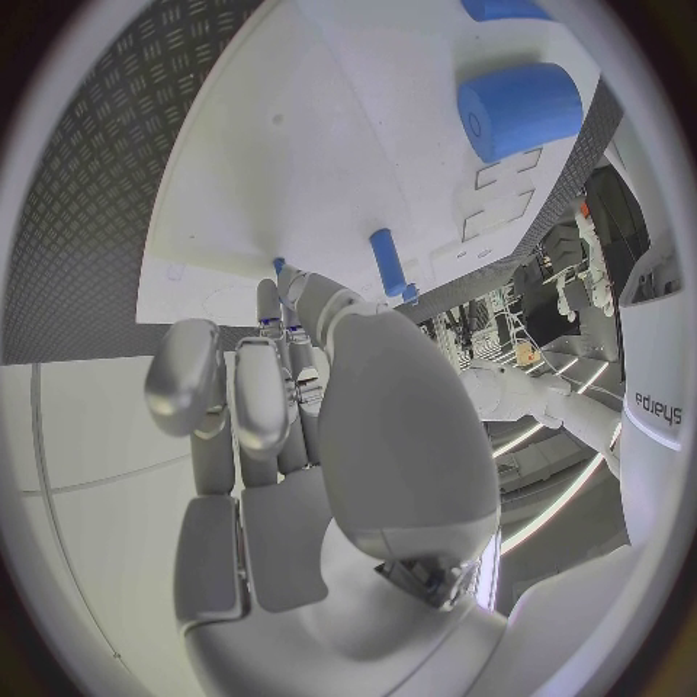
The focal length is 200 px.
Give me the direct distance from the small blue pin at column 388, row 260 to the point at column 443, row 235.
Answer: 8.6 cm
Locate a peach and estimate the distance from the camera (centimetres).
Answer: peach not visible
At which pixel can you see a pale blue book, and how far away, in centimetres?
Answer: no pale blue book visible
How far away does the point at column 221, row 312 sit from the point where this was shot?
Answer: 18.3 cm
